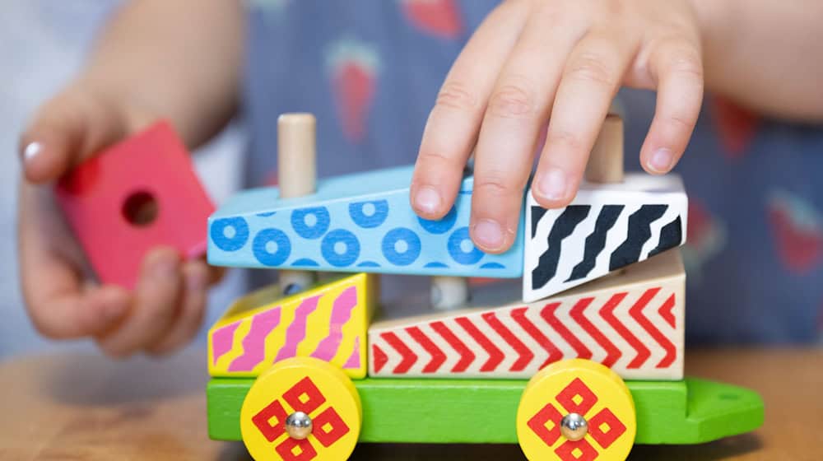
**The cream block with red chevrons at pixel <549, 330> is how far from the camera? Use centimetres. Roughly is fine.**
28cm

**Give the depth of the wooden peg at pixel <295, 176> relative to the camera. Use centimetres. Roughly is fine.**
29cm

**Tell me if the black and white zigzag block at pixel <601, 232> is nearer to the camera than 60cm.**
yep

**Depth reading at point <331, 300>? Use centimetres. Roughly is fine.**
28cm

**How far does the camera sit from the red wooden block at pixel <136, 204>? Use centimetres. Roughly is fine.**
35cm

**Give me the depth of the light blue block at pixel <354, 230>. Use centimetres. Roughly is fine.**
28cm

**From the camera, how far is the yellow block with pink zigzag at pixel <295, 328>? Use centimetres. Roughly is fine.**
28cm

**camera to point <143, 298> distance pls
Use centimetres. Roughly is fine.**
34cm

